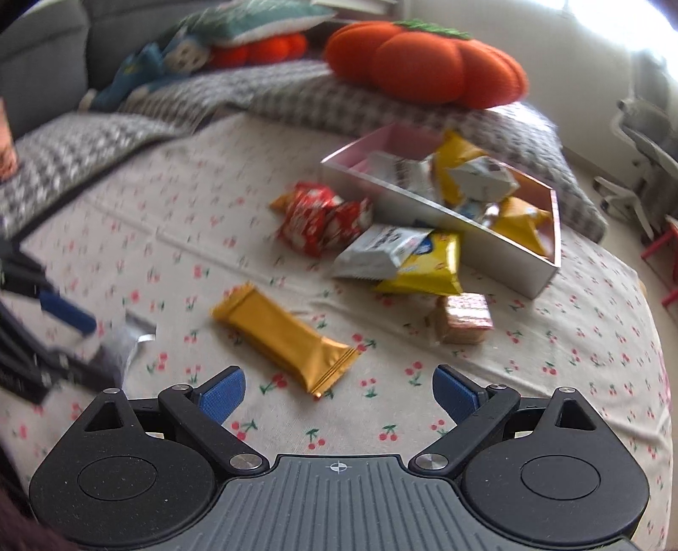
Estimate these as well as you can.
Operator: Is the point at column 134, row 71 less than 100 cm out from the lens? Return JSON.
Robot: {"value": true}
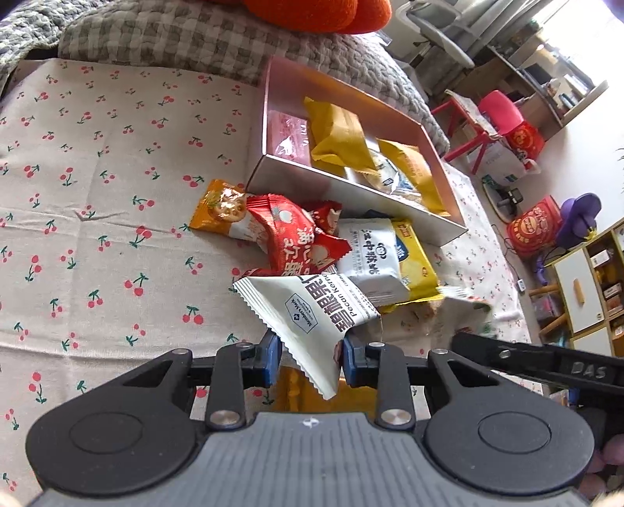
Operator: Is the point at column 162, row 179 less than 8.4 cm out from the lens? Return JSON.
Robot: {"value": false}
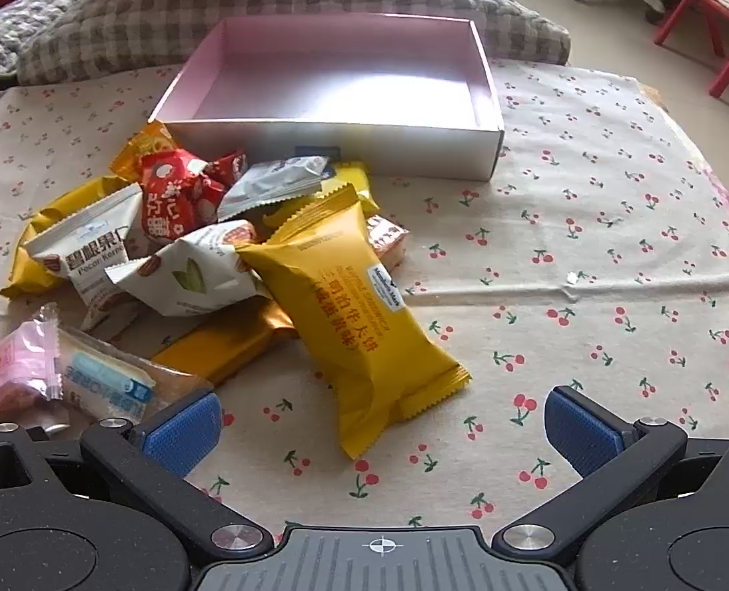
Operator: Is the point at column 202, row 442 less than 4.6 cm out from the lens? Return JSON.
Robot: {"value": false}
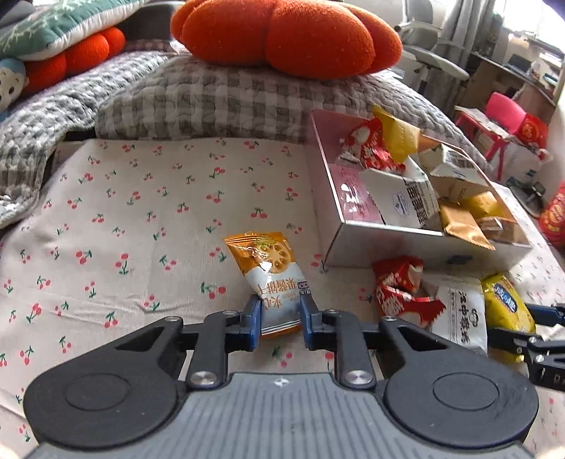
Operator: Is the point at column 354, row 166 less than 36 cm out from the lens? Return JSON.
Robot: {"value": true}
